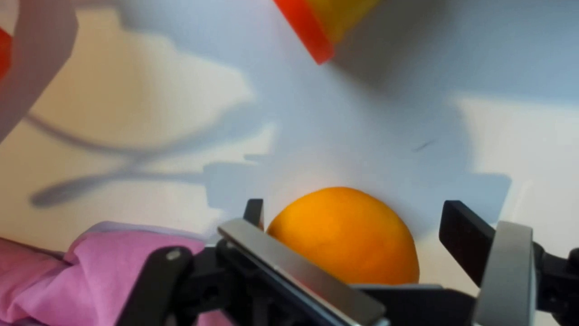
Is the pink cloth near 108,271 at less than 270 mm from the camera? yep
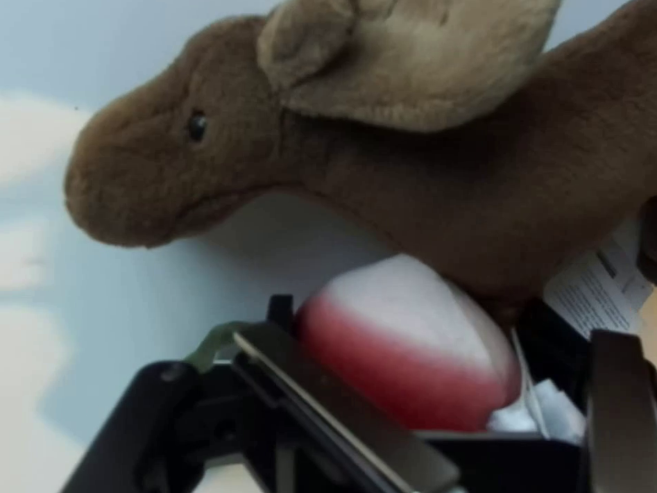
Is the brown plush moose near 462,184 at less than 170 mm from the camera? yep
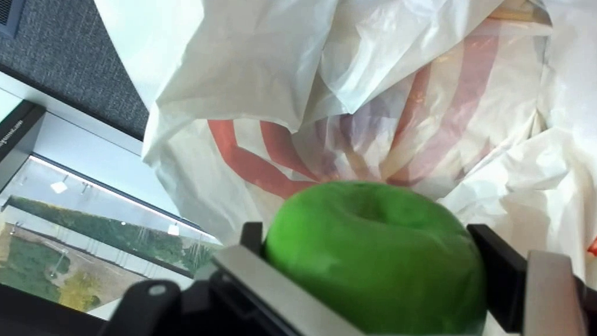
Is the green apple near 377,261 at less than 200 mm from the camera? yep
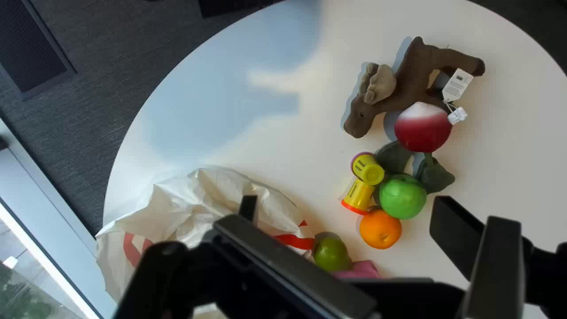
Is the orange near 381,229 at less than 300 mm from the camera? nope
